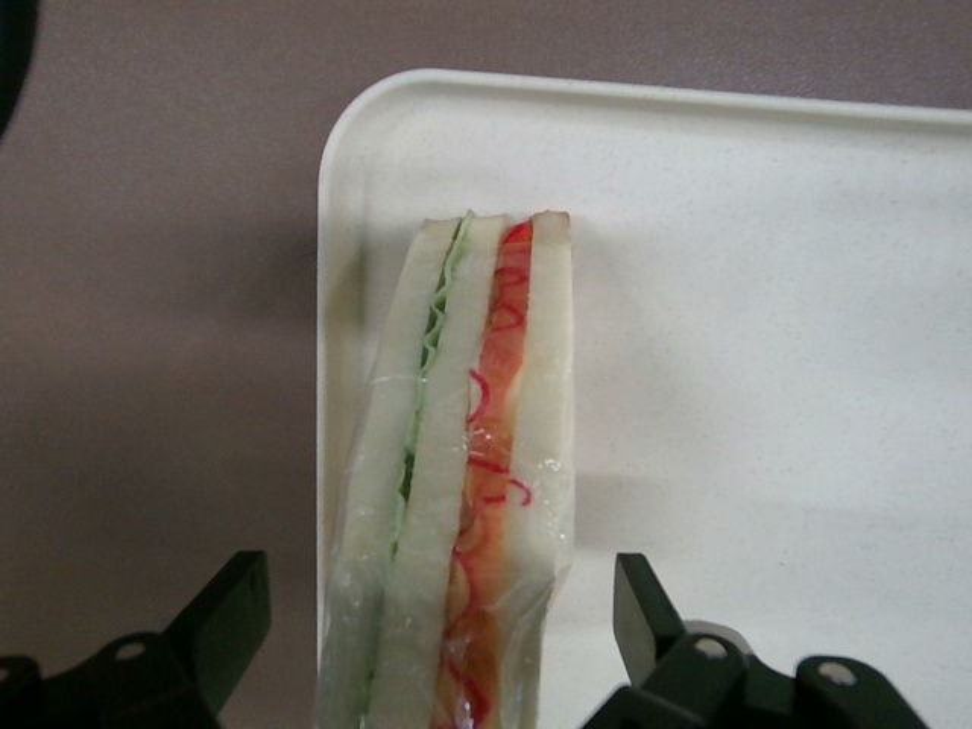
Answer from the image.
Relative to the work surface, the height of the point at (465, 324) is 4.6 centimeters.
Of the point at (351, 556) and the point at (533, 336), the point at (351, 556) is higher.
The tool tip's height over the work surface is 4.9 centimeters.
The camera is 18.8 centimeters above the work surface.
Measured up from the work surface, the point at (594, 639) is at 0.0 centimeters.
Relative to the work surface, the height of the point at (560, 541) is 8.6 centimeters.
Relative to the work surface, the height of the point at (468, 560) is 9.1 centimeters.
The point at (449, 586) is 9.4 centimeters above the work surface.
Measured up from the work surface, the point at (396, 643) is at 9.8 centimeters.
